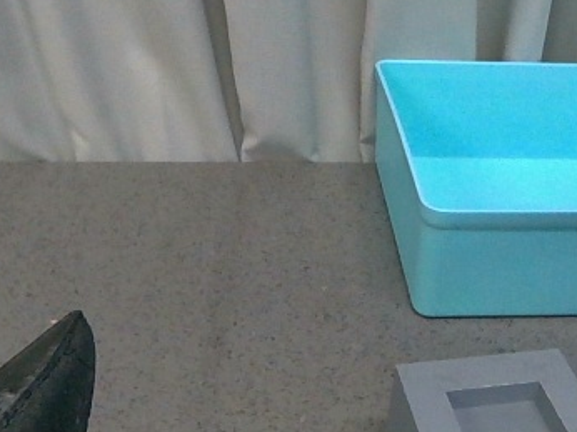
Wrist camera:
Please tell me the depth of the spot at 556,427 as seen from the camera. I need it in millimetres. 317mm.
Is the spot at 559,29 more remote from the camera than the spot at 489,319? Yep.
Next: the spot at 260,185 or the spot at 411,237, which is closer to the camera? The spot at 411,237.
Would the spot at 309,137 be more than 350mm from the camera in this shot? Yep.
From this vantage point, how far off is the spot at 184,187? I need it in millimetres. 623mm.
